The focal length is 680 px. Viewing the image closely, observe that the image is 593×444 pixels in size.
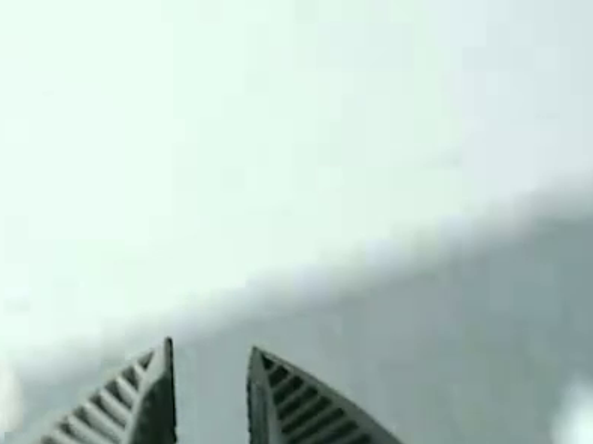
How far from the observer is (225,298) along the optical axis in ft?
1.576

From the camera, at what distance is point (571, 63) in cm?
44.4

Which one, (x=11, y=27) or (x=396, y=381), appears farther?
(x=11, y=27)

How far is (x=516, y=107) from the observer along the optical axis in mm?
458

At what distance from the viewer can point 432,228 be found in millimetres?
486

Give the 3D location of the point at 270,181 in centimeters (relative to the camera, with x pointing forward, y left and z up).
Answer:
(48.4, 1.9, 2.9)

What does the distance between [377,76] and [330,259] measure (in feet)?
0.427

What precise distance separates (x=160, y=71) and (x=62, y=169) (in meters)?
0.105

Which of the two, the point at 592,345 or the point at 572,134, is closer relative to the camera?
the point at 592,345

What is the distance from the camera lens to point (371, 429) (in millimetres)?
98

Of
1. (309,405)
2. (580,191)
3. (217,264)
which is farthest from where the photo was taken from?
(217,264)

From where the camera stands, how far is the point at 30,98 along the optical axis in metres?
0.453

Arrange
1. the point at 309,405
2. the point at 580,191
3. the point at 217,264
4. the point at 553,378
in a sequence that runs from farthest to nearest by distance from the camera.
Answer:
the point at 217,264, the point at 580,191, the point at 553,378, the point at 309,405

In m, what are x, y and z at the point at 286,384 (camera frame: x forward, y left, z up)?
(0.108, 0.002, -0.026)

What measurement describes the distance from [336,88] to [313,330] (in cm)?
15.8

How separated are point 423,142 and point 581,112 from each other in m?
0.098

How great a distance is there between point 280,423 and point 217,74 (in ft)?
1.221

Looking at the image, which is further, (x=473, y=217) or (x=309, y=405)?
(x=473, y=217)

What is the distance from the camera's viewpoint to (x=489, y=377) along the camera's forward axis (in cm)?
33.7

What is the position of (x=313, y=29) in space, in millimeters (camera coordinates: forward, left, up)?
(433, -10, 120)

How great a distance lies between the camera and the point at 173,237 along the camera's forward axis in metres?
0.506

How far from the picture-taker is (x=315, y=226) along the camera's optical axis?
50.1cm

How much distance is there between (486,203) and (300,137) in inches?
5.44
